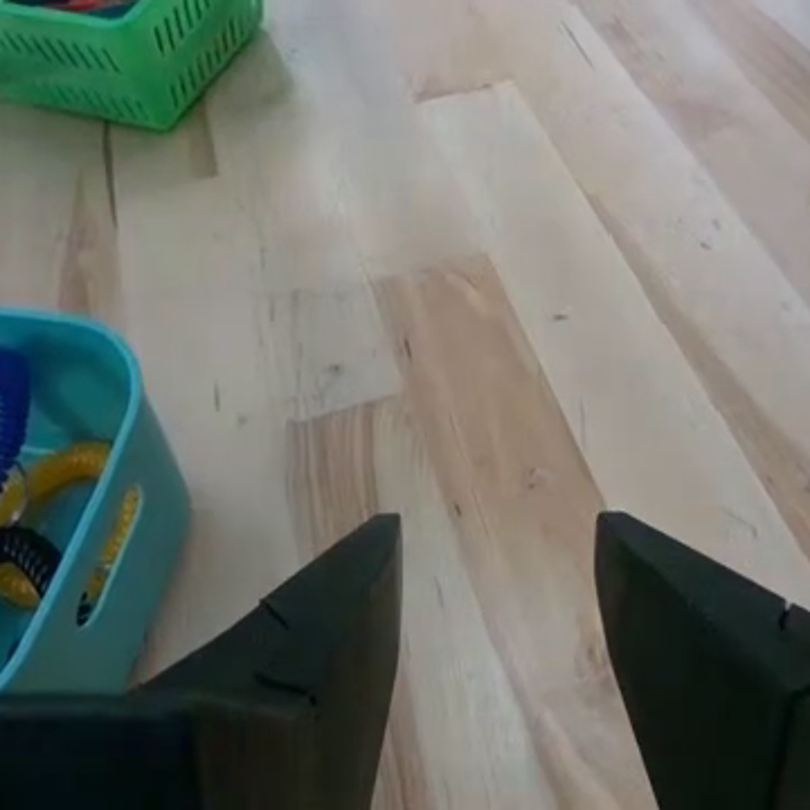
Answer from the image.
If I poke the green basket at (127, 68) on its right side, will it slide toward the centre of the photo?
no

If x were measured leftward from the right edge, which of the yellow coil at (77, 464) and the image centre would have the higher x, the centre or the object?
the object

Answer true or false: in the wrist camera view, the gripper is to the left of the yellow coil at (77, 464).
false

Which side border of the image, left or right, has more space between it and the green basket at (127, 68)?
right

